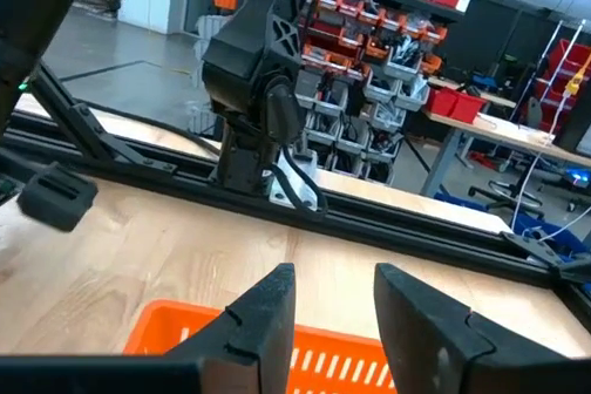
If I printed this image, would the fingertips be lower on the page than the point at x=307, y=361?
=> No.
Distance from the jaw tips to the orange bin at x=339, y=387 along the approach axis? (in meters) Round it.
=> Approximately 0.06 m.
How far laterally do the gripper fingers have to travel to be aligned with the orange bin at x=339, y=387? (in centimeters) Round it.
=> Right 1 cm.
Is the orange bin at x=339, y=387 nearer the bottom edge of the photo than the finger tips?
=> Yes.
